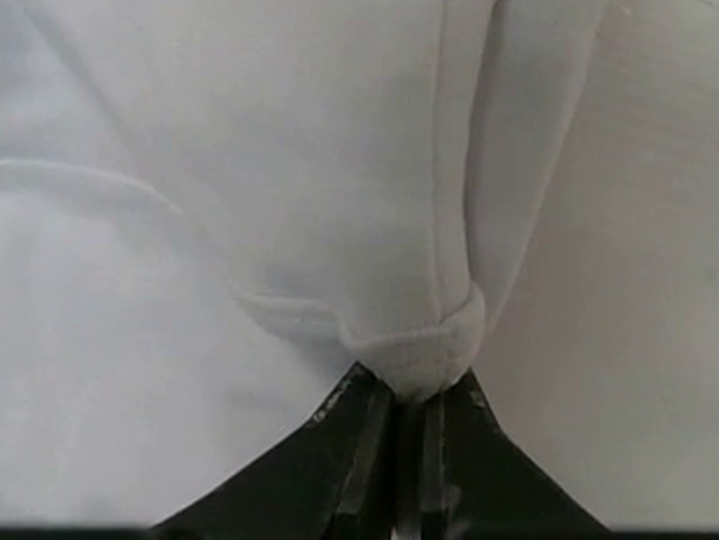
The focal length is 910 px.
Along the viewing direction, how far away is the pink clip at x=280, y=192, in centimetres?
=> not in frame
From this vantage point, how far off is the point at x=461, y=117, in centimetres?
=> 17.7 cm
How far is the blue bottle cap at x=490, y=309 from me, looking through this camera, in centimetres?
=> not in the image
